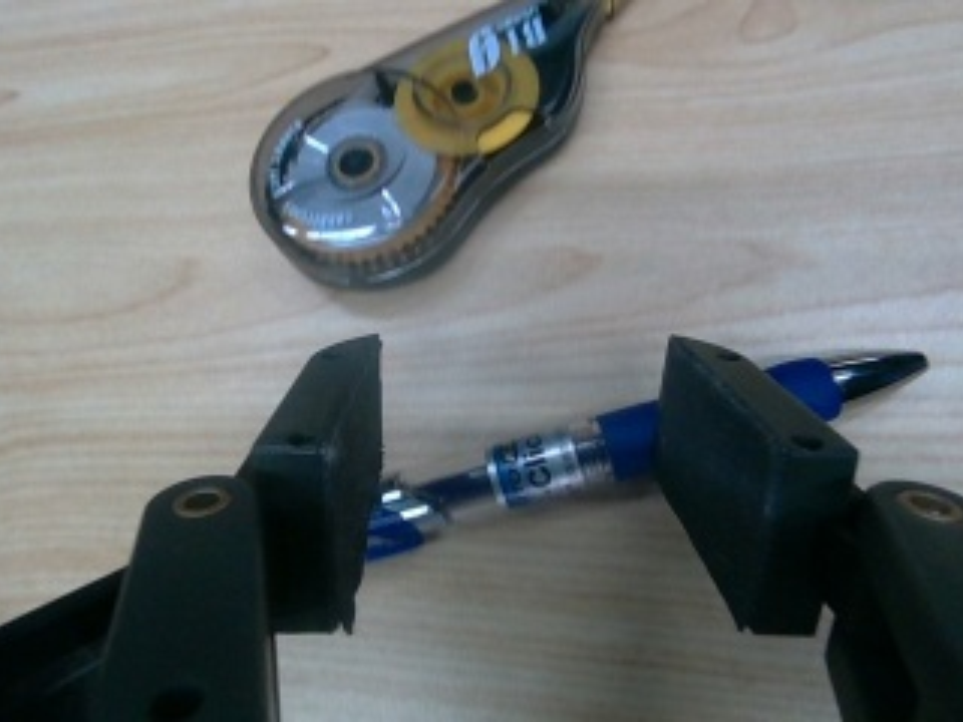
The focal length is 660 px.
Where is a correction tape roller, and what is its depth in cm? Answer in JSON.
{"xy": [401, 142], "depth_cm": 13.6}
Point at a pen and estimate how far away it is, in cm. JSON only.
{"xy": [549, 464], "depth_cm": 11.2}
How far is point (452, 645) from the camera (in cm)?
11.5
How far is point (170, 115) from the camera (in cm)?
17.3
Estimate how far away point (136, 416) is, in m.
0.14
